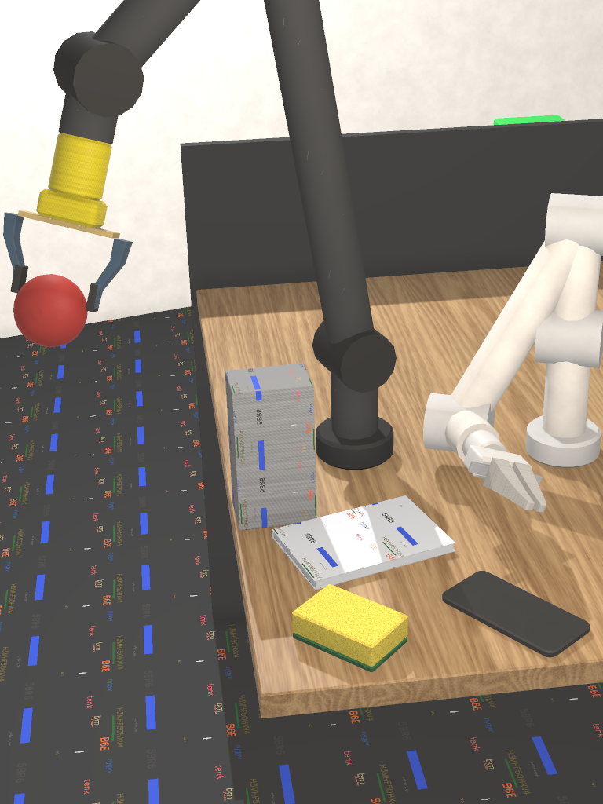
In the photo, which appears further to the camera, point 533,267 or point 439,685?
point 533,267

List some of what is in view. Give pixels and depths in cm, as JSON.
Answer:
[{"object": "box", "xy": [272, 445], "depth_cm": 146.5}, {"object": "phone", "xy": [517, 613], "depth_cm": 132.9}]

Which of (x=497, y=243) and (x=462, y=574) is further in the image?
(x=497, y=243)

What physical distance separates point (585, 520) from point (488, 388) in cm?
20.0

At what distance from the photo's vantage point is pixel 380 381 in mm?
1595

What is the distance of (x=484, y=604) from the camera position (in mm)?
1344

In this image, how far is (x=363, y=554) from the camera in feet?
4.697

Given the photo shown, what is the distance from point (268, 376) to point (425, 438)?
0.242 meters

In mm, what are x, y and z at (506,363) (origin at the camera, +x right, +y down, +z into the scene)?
(251, -48, 1569)

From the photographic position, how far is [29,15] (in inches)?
138.89

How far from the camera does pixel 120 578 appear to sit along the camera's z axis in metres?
2.677

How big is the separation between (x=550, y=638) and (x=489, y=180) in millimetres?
1117

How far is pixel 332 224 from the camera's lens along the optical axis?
4.909 ft

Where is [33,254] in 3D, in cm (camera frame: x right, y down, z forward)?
(-79.7, -43.8, 380.3)

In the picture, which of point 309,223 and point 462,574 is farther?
point 309,223

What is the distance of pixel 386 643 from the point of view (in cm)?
126.7

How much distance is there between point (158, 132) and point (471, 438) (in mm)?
2506

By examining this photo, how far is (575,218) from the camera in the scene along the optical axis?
1.531 metres
